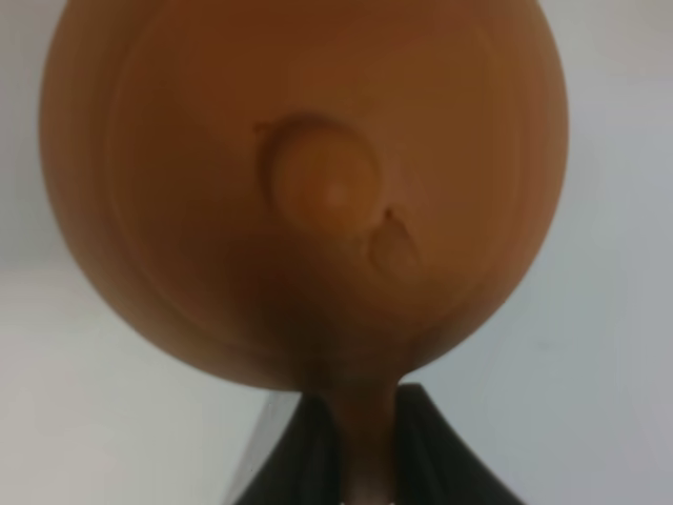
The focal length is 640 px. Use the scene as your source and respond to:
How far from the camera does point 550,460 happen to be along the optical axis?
27.9 cm

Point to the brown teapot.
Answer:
(306, 190)

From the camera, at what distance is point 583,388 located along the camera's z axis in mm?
262

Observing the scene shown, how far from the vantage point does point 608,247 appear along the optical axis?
23.3 centimetres

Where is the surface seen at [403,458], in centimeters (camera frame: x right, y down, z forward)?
(1.0, 3.2, 10.0)

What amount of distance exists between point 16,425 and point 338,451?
165 mm

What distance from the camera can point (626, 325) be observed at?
24.8 centimetres

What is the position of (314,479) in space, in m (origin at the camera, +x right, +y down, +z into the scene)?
(-0.003, 0.030, 0.085)

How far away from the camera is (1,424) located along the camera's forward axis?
0.723ft

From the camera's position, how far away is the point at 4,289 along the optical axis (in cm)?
19.4

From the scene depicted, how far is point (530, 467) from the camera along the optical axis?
11.08 inches

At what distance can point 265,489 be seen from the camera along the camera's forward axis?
0.274 feet
